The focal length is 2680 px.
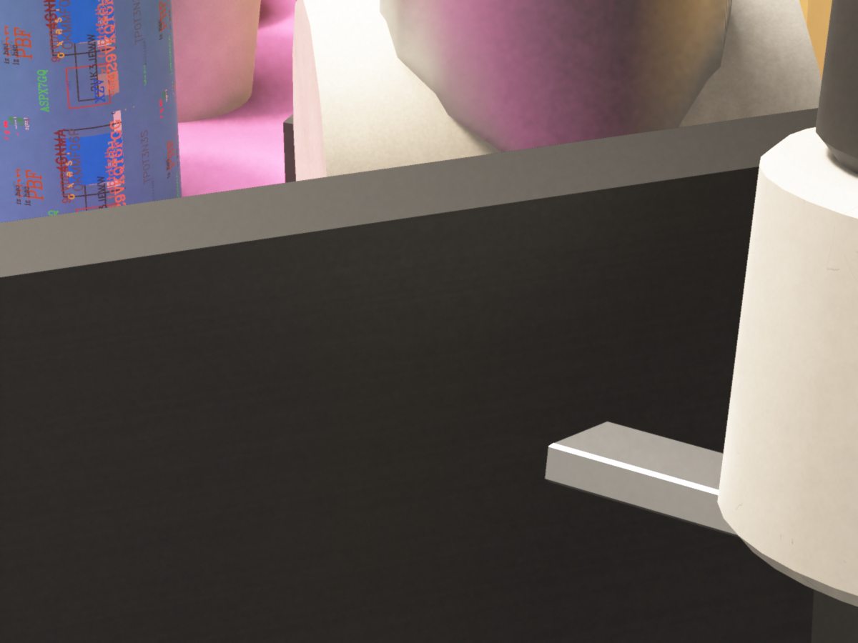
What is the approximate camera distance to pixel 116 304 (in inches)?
16.31

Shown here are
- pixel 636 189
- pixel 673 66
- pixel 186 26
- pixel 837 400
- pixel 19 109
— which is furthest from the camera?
pixel 186 26

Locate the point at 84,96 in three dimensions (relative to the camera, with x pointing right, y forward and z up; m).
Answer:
(-0.115, 0.896, 0.075)

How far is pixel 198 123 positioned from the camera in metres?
1.031

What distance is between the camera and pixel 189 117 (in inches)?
40.62

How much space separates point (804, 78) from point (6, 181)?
1.238 ft

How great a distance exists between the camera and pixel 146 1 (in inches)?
35.35

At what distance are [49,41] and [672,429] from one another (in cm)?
47.2

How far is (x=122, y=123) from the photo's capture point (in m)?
0.907

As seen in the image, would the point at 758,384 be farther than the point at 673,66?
No

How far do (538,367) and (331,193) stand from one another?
0.150ft

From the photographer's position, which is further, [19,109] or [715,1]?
[19,109]

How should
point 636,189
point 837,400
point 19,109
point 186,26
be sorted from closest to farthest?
1. point 837,400
2. point 636,189
3. point 19,109
4. point 186,26

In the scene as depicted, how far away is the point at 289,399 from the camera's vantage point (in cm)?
43.1

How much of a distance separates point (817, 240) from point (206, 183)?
2.160ft

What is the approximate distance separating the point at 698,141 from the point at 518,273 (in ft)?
0.136

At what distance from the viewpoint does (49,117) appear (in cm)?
89.8

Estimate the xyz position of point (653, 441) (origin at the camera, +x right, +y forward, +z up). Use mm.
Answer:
(33, 399, -18)

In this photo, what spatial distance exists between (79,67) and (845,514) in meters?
0.591

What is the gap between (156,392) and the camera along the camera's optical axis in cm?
42.3

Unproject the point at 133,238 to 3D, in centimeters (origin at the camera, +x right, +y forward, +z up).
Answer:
(-4.6, 41.8, 1.3)

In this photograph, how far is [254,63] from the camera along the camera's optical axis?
41.42 inches

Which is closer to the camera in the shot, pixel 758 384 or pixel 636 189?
pixel 758 384
